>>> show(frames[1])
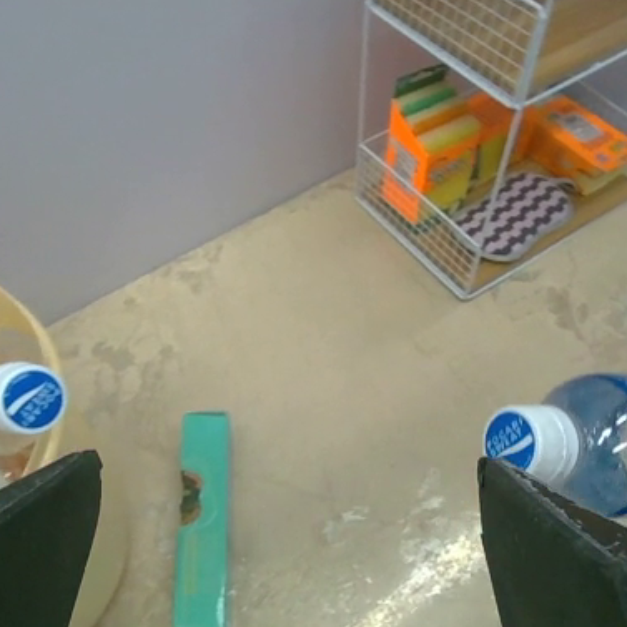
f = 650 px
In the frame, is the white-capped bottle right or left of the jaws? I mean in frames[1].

right

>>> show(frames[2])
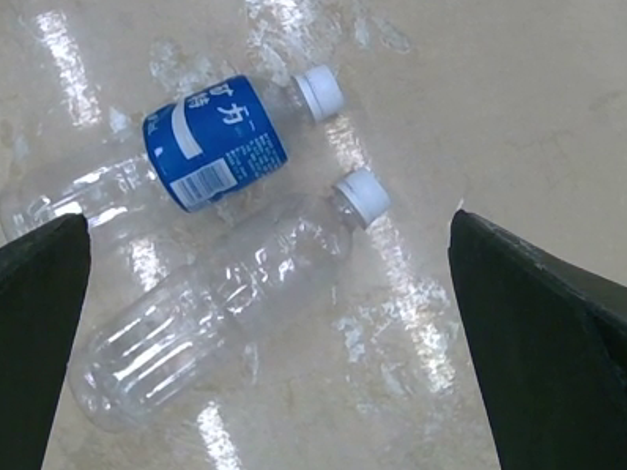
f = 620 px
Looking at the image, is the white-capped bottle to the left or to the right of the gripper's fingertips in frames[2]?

left

